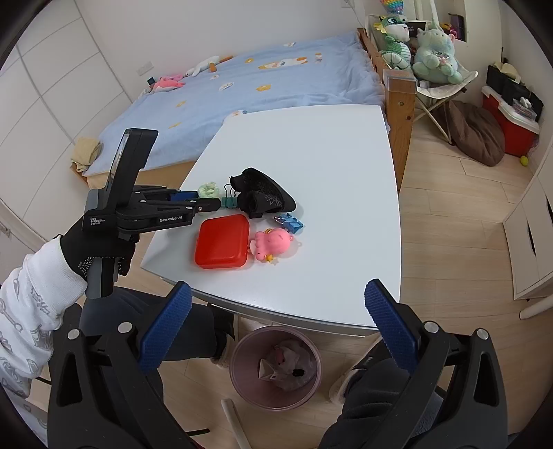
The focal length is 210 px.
What's the depth of the spot at pixel column 285, row 123 in this frame in inches? -> 14.7
How do the spot at pixel column 204, row 215 and the spot at pixel column 114, row 277 compare, which is closer to the camera? -> spot at pixel column 114, row 277
What distance is there between the spot at pixel column 285, row 123 and the spot at pixel column 199, row 338 in inches? -> 21.1
Distance from the spot at pixel column 117, row 188 to the spot at pixel column 114, row 277 in inches? -> 4.8
Depth to the spot at pixel column 199, row 338, please. (in inches) -> 18.1
Which is more close to camera, the spot at pixel column 409, row 207 or the spot at pixel column 190, row 338? -> spot at pixel column 190, row 338
Range to the spot at pixel column 117, row 188 in inches? -> 6.3
From the spot at pixel column 409, row 207, how far is the spot at pixel column 204, row 215 in inches? -> 30.1
